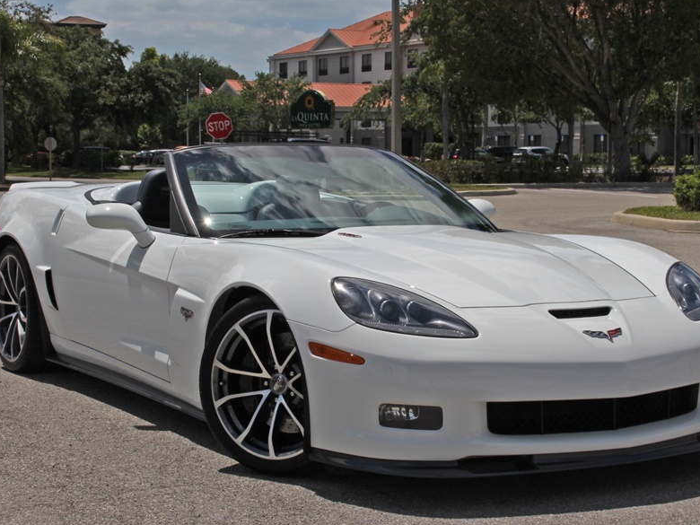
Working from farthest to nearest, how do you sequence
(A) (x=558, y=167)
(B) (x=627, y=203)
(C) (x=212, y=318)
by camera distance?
1. (A) (x=558, y=167)
2. (B) (x=627, y=203)
3. (C) (x=212, y=318)

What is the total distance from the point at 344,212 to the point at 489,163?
36.3 m

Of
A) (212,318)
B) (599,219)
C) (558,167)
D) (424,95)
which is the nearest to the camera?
(212,318)

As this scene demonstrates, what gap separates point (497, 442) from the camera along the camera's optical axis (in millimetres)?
3718

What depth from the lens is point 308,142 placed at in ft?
18.5

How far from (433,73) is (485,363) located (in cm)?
4725

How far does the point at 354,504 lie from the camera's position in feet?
12.6

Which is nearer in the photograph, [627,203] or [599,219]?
[599,219]

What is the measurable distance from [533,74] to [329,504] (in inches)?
1566

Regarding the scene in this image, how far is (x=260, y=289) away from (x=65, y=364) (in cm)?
211

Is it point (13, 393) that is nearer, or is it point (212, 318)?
point (212, 318)

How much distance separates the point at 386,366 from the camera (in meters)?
3.71

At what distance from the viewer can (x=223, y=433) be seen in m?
4.27

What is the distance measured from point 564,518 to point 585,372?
50 centimetres

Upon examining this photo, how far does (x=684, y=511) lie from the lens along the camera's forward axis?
12.2 feet

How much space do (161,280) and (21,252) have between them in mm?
1705

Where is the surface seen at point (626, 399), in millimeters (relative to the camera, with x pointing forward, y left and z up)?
(3878, -1004, -498)

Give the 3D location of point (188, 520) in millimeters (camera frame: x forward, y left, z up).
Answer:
(3653, 551, -880)

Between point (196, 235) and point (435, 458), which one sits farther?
point (196, 235)

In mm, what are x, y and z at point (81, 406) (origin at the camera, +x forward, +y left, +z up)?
(5424, 1356, -725)

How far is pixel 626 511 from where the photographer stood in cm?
372

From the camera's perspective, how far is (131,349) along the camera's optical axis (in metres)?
5.03

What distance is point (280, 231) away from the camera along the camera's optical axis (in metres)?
4.82
